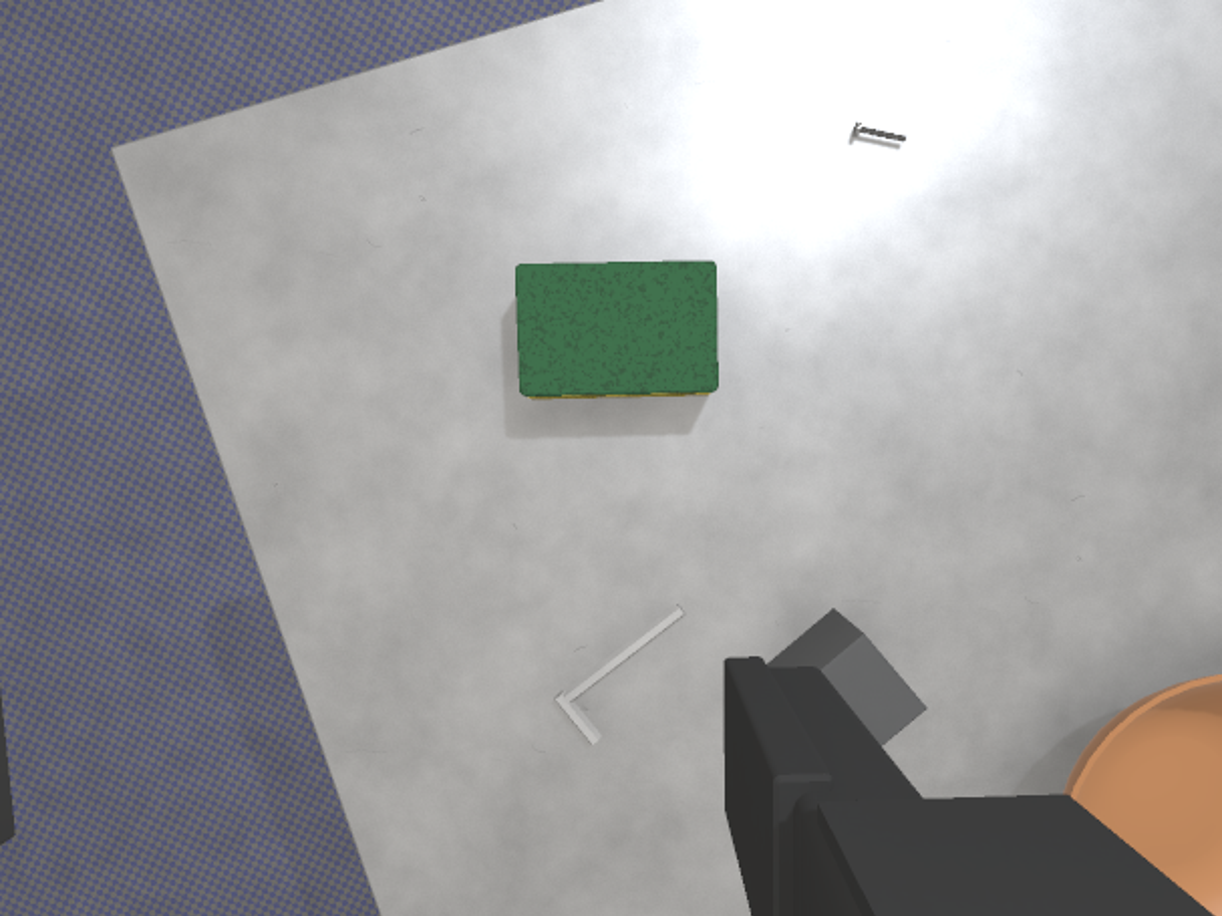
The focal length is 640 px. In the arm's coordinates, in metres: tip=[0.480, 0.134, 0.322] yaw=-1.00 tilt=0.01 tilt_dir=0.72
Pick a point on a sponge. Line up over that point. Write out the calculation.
Sponge: at (617, 329)
Where the gripper would land: (554, 528)
Error right in the image ≈ 0.035 m
Error up in the image ≈ 0.095 m
Image right, in the arm's axes = (cos(yaw), sin(yaw)) = (cos(-1.00), sin(-1.00)) = (0.540, -0.841)
Image up, in the arm's axes = (-sin(yaw), cos(yaw)) = (0.841, 0.540)
Move = error right × image right + error up × image up = 0.035 × (0.540, -0.841) + 0.095 × (0.841, 0.540) = (0.099, 0.022) m
New position = tip + move = (0.480, 0.134) + (0.099, 0.022) = (0.579, 0.156) m
Distance to move = √(0.099² + 0.022²) = 0.101 m
Lined up to begin with (within 0.02 m)? 0.101 ≥ 0.02, so no
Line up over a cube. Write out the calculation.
Cube: at (856, 675)
Where the gripper would land: (554, 528)
Error right in the image ≈ 0.140 m
Error up in the image ≈ -0.064 m
Image right, in the arm's axes = (cos(yaw), sin(yaw)) = (cos(-1.00), sin(-1.00)) = (0.540, -0.841)
Image up, in the arm's axes = (-sin(yaw), cos(yaw)) = (0.841, 0.540)
Move = error right × image right + error up × image up = 0.140 × (0.540, -0.841) + (-0.064) × (0.841, 0.540) = (0.022, -0.152) m
New position = tip + move = (0.480, 0.134) + (0.022, -0.152) = (0.502, -0.018) m
Distance to move = √(0.022² + (-0.152)²) = 0.154 m
Lined up to begin with (within 0.02 m)? 0.154 ≥ 0.02, so no
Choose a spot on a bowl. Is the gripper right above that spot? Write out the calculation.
Bowl: at (1202, 796)
Where the gripper would land: (554, 528)
Error right in the image ≈ 0.340 m
Error up in the image ≈ -0.151 m
Image right, in the arm's axes = (cos(yaw), sin(yaw)) = (cos(-1.00), sin(-1.00)) = (0.540, -0.841)
Image up, in the arm's axes = (-sin(yaw), cos(yaw)) = (0.841, 0.540)
Move = error right × image right + error up × image up = 0.340 × (0.540, -0.841) + (-0.151) × (0.841, 0.540) = (0.057, -0.367) m
New position = tip + move = (0.480, 0.134) + (0.057, -0.367) = (0.537, -0.233) m
Distance to move = √(0.057² + (-0.367)²) = 0.371 m
Lined up (within 0.02 m)? 0.371 ≥ 0.02, so no
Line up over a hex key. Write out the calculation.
Hex key: at (606, 669)
Where the gripper would land: (554, 528)
Error right in the image ≈ 0.025 m
Error up in the image ≈ -0.072 m
Image right, in the arm's axes = (cos(yaw), sin(yaw)) = (cos(-1.00), sin(-1.00)) = (0.540, -0.841)
Image up, in the arm's axes = (-sin(yaw), cos(yaw)) = (0.841, 0.540)
Move = error right × image right + error up × image up = 0.025 × (0.540, -0.841) + (-0.072) × (0.841, 0.540) = (-0.047, -0.060) m
New position = tip + move = (0.480, 0.134) + (-0.047, -0.060) = (0.433, 0.074) m
Distance to move = √((-0.047)² + (-0.060)²) = 0.076 m
Lined up to begin with (within 0.02 m)? 0.076 ≥ 0.02, so no
